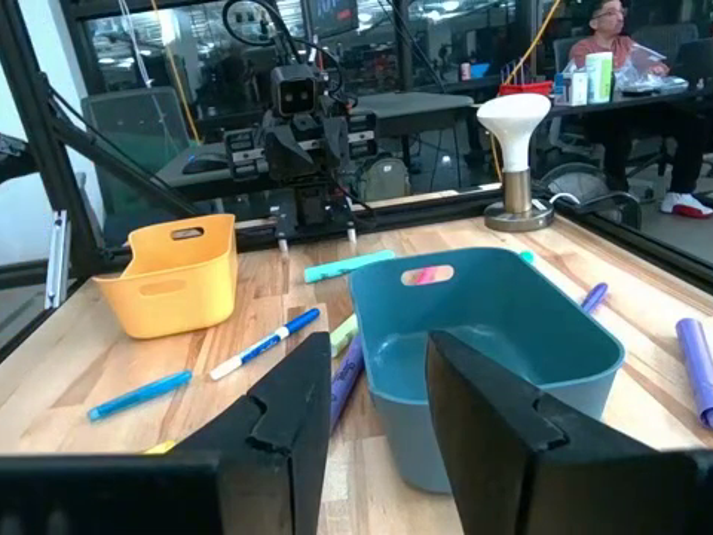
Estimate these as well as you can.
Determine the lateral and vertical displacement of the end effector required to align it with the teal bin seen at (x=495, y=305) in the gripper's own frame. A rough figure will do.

Right: 127 millimeters; down: 123 millimeters

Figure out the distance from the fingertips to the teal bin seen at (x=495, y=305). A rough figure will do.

Approximately 337 millimeters

